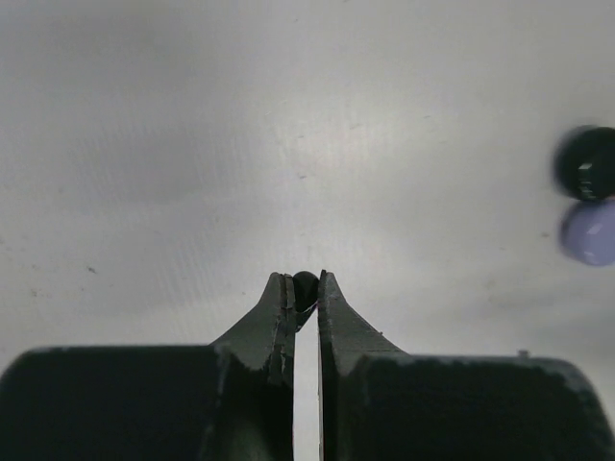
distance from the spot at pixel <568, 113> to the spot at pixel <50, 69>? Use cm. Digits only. 30.5
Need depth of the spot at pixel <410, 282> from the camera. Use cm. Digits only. 26.1
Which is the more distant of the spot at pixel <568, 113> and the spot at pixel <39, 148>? spot at pixel <568, 113>
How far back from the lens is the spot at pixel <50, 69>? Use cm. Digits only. 18.4
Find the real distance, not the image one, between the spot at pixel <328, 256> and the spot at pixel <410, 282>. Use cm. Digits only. 6.4
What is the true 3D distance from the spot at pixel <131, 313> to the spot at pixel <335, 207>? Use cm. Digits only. 14.2
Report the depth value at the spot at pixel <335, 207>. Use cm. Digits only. 23.4
